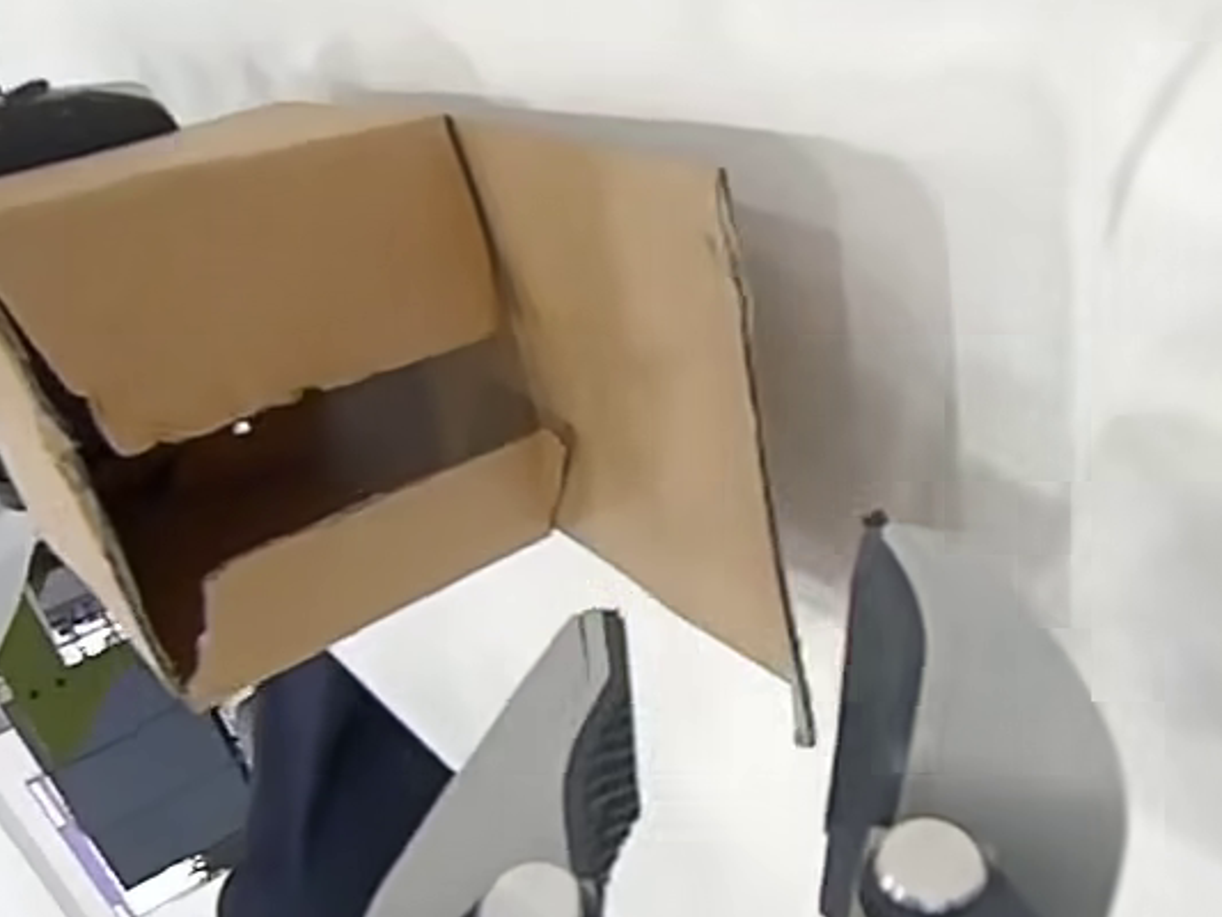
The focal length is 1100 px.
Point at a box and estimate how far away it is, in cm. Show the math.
Position in the image: (294, 365)
Opposite edges: (339, 637), (369, 110)
Size in pixels = sqrt((369 - 339)^2 + (637 - 110)^2) = 528 px
Physical size: about 8.1 cm
Distance = focal length * physical size / size in pixels = 1100 * 8.1 / 528 = 16.9 cm
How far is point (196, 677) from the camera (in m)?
0.165
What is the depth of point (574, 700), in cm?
11.0
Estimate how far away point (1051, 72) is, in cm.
9.8
